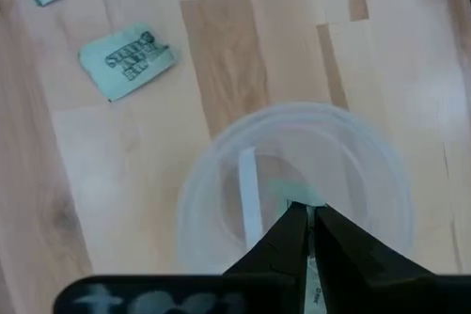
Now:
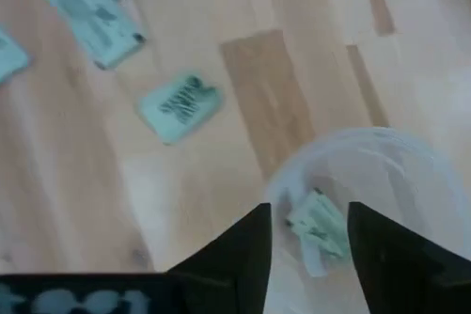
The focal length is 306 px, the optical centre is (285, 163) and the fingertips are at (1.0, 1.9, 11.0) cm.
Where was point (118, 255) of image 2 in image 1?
[41, 216]
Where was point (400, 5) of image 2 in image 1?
out of view
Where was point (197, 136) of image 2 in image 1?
[145, 97]
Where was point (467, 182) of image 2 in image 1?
[418, 181]
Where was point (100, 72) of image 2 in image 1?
[37, 8]
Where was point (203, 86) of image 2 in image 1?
[157, 43]
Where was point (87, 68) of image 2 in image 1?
[23, 1]
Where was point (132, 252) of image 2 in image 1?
[57, 214]
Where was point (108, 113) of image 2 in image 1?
[43, 57]
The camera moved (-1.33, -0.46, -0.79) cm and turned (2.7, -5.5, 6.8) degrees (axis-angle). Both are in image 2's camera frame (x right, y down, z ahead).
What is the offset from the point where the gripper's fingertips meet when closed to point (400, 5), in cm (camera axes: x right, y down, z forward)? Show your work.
Match in image 1: out of view, so can't triangulate
Estimated depth: about 23.8 cm
Right of the camera: about 9.1 cm
Down from the camera: about -12.5 cm
Offset = (right, down, depth) - fingertips = (9.1, -12.5, 23.8) - (1.0, 1.9, 11.0) = (8.1, -14.4, 12.8) cm
Between the fingers? no
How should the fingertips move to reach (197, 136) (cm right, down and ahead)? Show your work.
Match in image 1: (145, 97)
Lens distortion: small
Corrected for the turn = (145, 97) rotated by (-2.7, 5.5, -6.8) degrees = (174, 129)
Disparity in x = 174 - 197 = -23 px
Pixels from centre = 174 - 285 = -111 px
Depth = (focal length * move right - pixels from centre * move ahead) / disparity = (306 * (-1.33) - (-111) * (-0.79)) / (-23) = (-406.98 - 87.69) / (-23) = -494.67 / (-23) = 21.5 cm
Right of the camera = (x - centre x) * depth / focal length = (197 - 285) * 21.5 / 306 = -6.2 cm
Down from the camera = (y - centre y) * depth / focal length = (136 - 163) * 21.5 / 306 = -1.9 cm
Offset = (right, down, depth) - fingertips = (-6.2, -1.9, 21.5) - (1.0, 1.9, 11.0) = (-7.2, -3.8, 10.5) cm
Between the fingers? no
